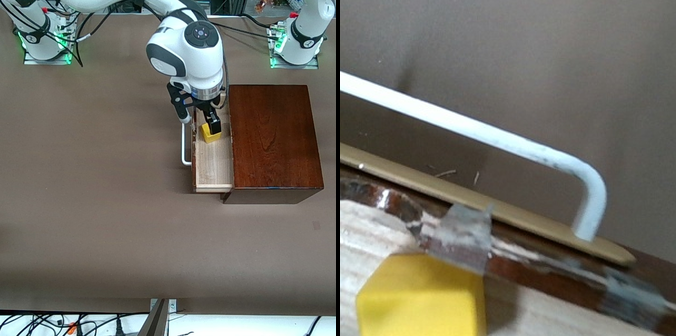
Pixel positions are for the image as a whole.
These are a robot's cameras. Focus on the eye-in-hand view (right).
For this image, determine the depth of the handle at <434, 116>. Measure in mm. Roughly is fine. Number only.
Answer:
177
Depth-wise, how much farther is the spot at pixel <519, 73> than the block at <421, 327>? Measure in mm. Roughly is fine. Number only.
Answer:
153
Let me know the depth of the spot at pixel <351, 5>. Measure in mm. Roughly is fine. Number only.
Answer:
310
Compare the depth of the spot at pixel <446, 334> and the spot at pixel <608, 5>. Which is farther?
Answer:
spot at pixel <608, 5>
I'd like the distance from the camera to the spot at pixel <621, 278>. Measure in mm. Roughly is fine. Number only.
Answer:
153
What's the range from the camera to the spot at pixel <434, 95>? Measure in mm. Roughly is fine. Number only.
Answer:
321
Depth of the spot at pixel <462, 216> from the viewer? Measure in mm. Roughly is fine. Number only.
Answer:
152
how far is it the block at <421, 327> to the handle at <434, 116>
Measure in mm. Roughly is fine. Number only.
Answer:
85
